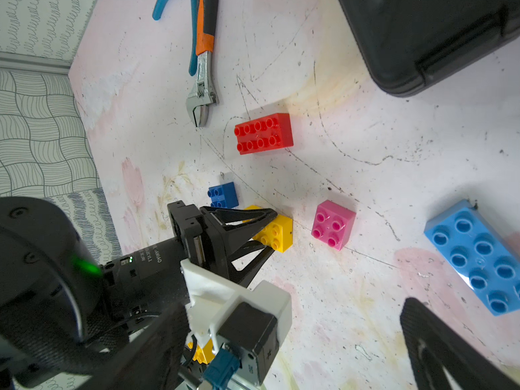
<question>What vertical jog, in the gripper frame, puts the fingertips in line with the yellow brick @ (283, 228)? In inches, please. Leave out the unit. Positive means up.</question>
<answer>-2.3</answer>
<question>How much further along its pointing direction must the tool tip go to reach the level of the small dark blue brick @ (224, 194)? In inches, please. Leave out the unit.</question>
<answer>7.6</answer>
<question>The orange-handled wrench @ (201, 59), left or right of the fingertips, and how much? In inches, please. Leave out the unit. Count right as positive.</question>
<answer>-4.5</answer>
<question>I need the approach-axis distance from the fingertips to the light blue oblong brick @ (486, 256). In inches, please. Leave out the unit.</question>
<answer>1.8</answer>
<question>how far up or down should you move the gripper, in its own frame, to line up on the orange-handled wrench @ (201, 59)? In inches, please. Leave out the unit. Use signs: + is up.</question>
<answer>3.7</answer>
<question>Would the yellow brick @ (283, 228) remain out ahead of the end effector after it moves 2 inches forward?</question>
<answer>yep</answer>
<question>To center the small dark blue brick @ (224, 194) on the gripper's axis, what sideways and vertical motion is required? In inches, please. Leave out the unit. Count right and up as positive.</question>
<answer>[-3.6, -2.1]</answer>
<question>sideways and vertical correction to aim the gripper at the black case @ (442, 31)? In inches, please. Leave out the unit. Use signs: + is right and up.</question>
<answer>[2.6, 4.0]</answer>
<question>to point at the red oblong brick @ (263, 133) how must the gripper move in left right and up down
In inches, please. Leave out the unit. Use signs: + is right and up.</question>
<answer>[-1.2, 1.2]</answer>
